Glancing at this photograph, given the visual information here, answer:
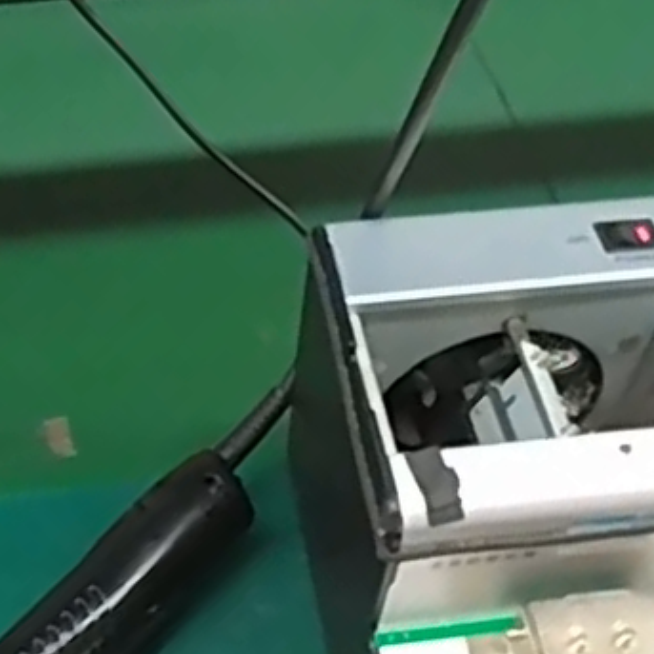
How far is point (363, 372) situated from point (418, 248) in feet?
0.183

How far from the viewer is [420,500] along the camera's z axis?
0.313 metres

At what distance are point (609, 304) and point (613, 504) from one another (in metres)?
0.090

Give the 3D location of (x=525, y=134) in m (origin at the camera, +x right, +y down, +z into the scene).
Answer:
(0.115, -0.110, 0.684)

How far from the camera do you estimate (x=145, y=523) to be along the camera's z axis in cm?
41.5

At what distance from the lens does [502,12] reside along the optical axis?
2.840 feet

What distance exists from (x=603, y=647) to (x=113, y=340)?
0.307 meters

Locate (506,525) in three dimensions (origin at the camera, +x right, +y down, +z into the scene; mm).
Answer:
(51, 57, 318)

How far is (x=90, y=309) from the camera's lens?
1.856 feet

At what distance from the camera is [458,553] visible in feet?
1.056

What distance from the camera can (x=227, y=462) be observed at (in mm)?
442

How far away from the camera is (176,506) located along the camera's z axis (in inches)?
16.50

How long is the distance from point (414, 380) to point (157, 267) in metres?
0.234

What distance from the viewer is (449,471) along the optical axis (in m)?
0.316

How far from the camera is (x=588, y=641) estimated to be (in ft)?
1.091

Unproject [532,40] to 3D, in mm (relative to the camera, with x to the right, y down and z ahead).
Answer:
(151, -209, 881)
